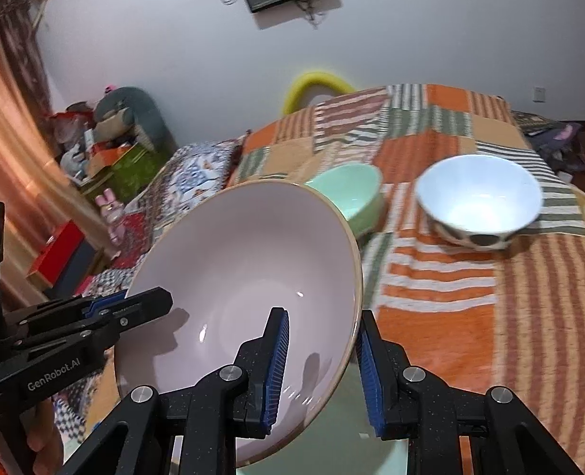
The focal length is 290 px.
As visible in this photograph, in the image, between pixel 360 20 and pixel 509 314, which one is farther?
pixel 360 20

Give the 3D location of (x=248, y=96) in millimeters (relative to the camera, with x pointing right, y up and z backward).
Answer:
(-246, 749, -1432)

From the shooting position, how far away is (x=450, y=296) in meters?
0.242

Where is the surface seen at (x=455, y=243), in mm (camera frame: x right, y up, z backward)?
(170, -5, -273)

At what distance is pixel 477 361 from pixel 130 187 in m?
1.628

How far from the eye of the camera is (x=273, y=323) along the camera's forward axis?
4.17 inches

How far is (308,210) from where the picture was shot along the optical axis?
0.154m

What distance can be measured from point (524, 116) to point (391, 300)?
1.431m

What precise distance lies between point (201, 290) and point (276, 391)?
128 mm

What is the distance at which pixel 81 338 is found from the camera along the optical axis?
0.109m

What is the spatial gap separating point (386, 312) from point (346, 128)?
0.533m

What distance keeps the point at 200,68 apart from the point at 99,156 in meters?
0.694

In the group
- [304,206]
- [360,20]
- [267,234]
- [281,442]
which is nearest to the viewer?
[281,442]

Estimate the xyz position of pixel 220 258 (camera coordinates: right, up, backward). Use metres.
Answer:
(-0.049, -0.014, -0.196)

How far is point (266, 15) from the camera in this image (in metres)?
1.111

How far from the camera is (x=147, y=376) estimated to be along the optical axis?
0.495ft

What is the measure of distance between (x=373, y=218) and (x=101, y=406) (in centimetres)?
48.2

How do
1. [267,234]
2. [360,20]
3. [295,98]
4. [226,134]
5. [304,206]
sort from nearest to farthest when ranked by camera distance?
[304,206], [267,234], [360,20], [295,98], [226,134]

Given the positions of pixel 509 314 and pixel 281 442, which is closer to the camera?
pixel 281 442

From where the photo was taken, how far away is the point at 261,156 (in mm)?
740

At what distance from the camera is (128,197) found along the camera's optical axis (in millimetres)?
1408

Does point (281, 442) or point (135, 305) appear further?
point (135, 305)

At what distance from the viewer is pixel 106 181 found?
4.422 feet
